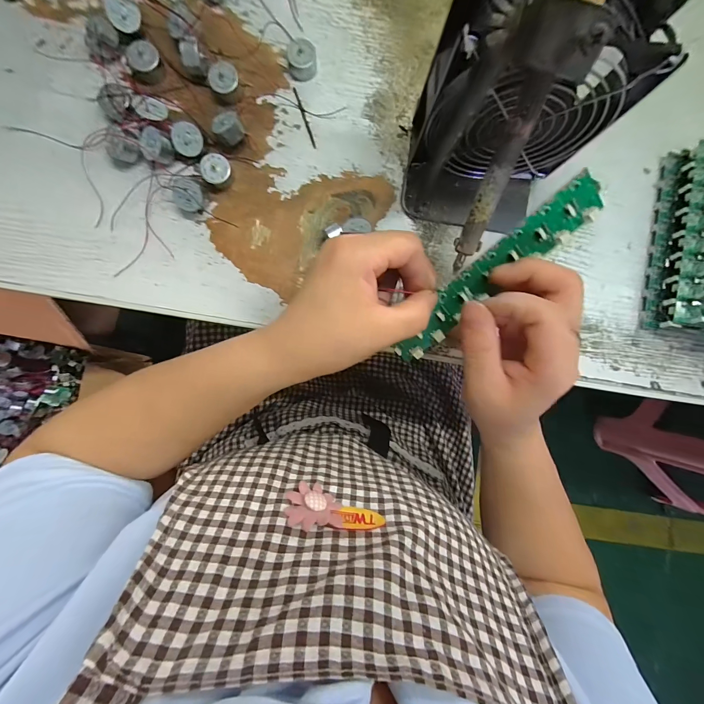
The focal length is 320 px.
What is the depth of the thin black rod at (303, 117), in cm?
26.7
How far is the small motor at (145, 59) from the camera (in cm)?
25.3
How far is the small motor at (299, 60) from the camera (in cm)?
26.1
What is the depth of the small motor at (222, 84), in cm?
25.7
